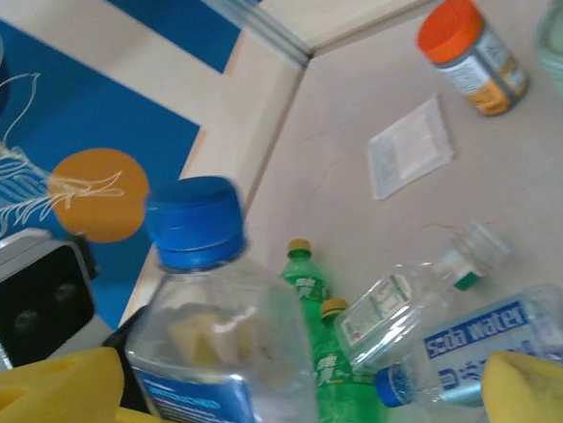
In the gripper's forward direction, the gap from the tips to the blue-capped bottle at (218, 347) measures 17 millimeters.
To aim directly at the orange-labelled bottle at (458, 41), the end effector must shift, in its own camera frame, up.
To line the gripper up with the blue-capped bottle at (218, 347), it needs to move 25 millimeters to the left.
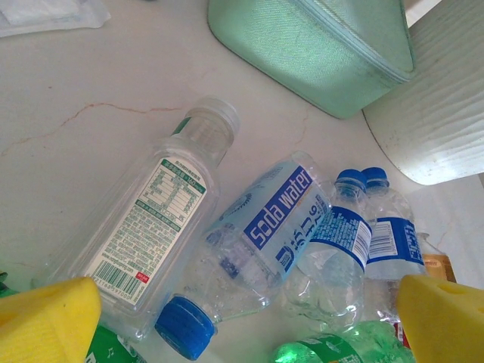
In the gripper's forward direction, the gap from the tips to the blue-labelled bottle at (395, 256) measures 133 millimeters.
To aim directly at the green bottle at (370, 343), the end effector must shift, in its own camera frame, down.
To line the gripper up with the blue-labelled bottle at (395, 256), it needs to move 130 millimeters to the right.
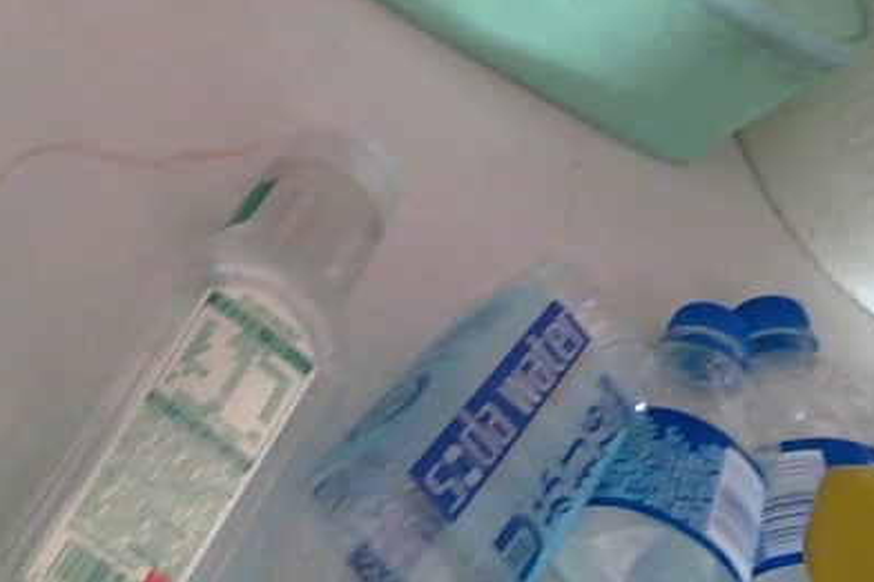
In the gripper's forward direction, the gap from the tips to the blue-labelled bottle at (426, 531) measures 77 millimeters.
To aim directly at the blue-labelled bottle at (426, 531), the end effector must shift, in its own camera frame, down.
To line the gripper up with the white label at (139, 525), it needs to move 42 millimeters to the left.
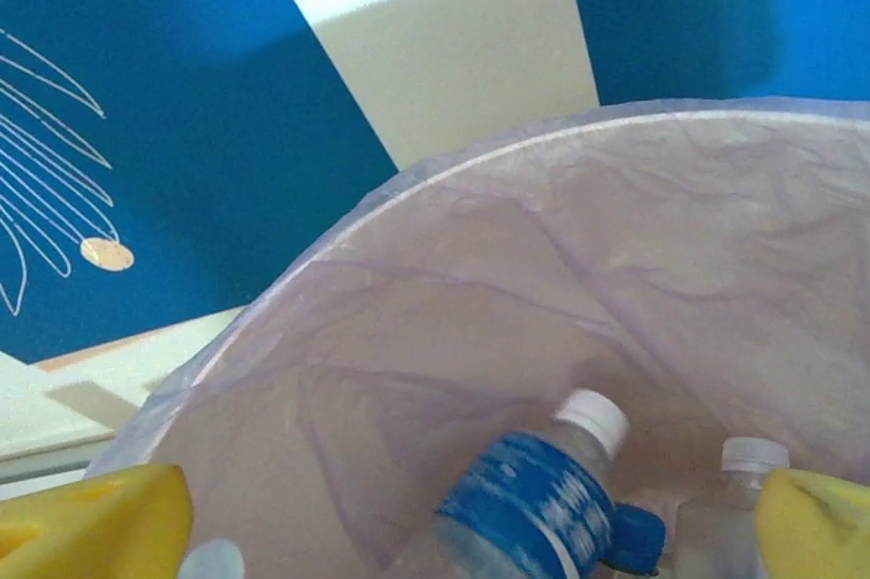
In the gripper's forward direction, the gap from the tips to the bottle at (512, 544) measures 76 millimeters.
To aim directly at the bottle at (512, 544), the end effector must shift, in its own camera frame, down.
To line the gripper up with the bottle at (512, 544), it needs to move 15 millimeters to the right.
